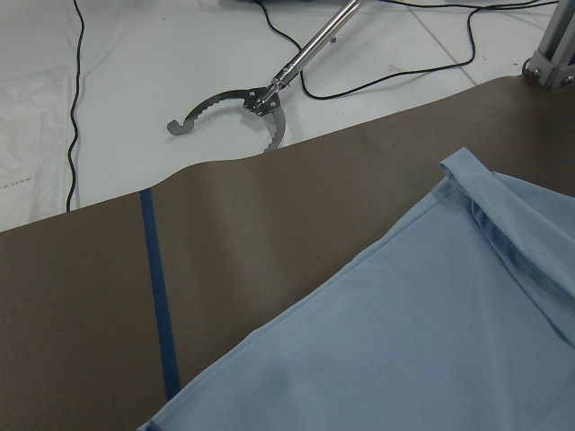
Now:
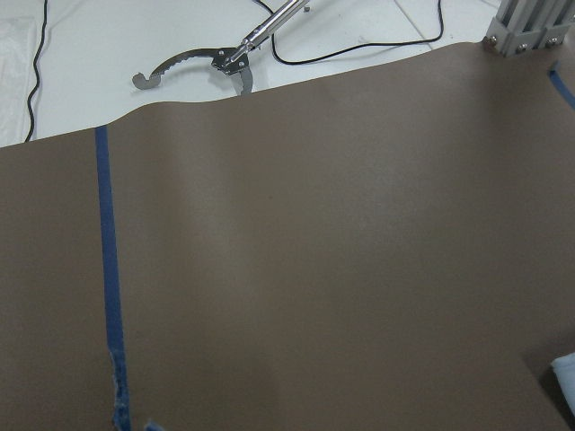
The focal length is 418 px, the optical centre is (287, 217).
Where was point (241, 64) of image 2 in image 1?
[272, 104]
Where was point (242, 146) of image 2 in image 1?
[285, 204]
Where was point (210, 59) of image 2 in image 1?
[241, 101]
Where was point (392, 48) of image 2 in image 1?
[423, 75]
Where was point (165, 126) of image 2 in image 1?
[208, 186]
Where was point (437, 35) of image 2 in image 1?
[470, 57]
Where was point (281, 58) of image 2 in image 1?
[311, 93]
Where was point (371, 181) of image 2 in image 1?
[421, 236]
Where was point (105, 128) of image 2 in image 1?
[149, 192]
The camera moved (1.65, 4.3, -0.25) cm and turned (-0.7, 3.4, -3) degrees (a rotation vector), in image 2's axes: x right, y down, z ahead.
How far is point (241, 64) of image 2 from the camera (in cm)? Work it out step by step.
Same point in image 1: (272, 104)
Lens distortion: small
Corrected for the turn = (272, 104) rotated by (0.7, -3.4, 3) degrees = (253, 97)
Shift in y = 97 - 64 = 33 px
Pixels from centre = 97 - 217 = -120 px
Depth = (focal length * move down - pixels from centre * move ahead) / shift = (418 * 4.3 - (-120) * (-0.25)) / 33 = (1797.4 - 30) / 33 = 1767.4 / 33 = 53.6 cm
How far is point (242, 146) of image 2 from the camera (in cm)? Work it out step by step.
Same point in image 1: (285, 204)
Lens distortion: small
Corrected for the turn = (285, 204) rotated by (0.7, -3.4, 3) degrees = (261, 198)
Shift in y = 198 - 146 = 52 px
Pixels from centre = 198 - 217 = -19 px
Depth = (focal length * move down - pixels from centre * move ahead) / shift = (418 * 4.3 - (-19) * (-0.25)) / 52 = (1797.4 - 4.75) / 52 = 1792.65 / 52 = 34.5 cm
